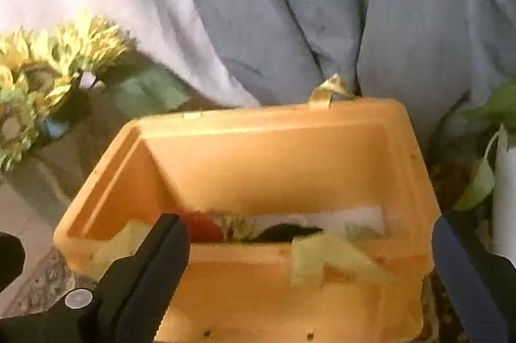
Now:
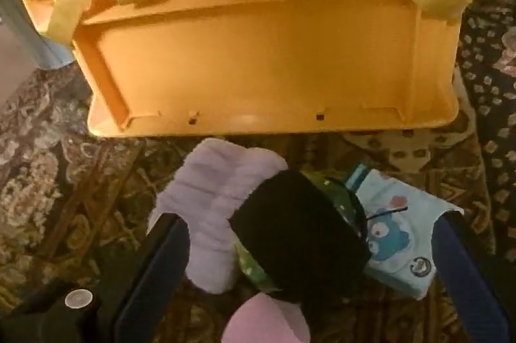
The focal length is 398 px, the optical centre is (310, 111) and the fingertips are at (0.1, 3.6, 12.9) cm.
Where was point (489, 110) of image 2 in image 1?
[451, 319]
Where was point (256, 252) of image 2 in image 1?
out of view
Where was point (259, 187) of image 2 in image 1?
out of view
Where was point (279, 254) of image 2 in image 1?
out of view
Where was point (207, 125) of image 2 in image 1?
[218, 338]
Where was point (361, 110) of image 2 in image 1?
[343, 330]
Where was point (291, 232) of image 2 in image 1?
out of view
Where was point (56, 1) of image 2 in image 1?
[88, 263]
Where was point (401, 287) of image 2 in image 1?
out of view
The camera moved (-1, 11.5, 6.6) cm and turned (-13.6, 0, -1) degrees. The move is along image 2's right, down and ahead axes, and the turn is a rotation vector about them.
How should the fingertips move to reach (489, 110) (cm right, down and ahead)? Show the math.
Match in image 1: (451, 319)
Lens distortion: too large to triangulate
Depth by eye: about 28.9 cm
Right of the camera: about 14.0 cm
Down from the camera: about 0.0 cm
From the fingertips = (right, down, depth) - fingertips = (14.0, 0.0, 28.9) - (0.1, 3.6, 12.9) = (13.9, -3.6, 16.0) cm
If I closed now, would that point be between the fingertips? no
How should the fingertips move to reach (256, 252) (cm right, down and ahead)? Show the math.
Match in image 1: out of view, so can't triangulate
Depth by eye: about 14.9 cm
Right of the camera: about -2.1 cm
Down from the camera: about 5.6 cm
From the fingertips = (right, down, depth) - fingertips = (-2.1, 5.6, 14.9) - (0.1, 3.6, 12.9) = (-2.2, 2.0, 2.0) cm
If I closed now, would that point be between the fingertips? no
